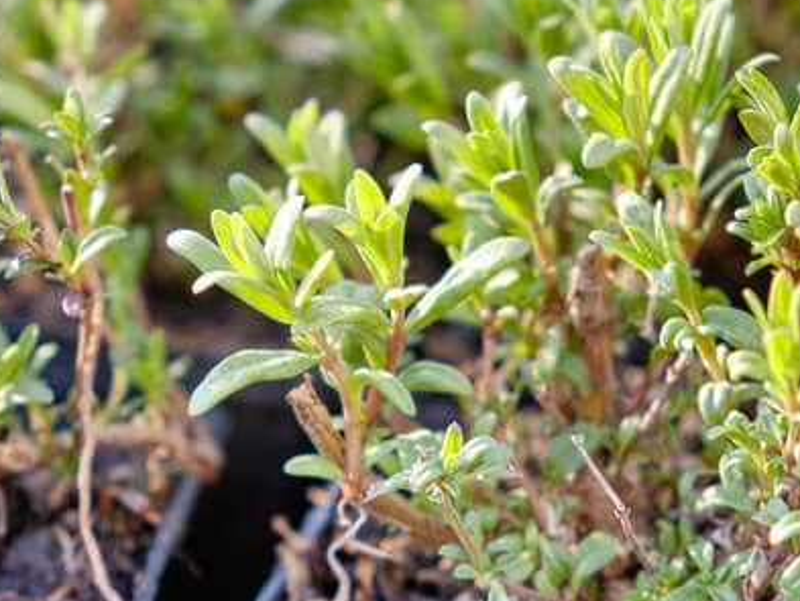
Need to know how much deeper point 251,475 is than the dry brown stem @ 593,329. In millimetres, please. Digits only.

85

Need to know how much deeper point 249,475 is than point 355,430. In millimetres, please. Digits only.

104

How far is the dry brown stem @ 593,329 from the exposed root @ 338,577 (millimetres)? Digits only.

47

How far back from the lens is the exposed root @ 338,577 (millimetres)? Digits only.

296

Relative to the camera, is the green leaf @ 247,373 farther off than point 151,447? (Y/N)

N

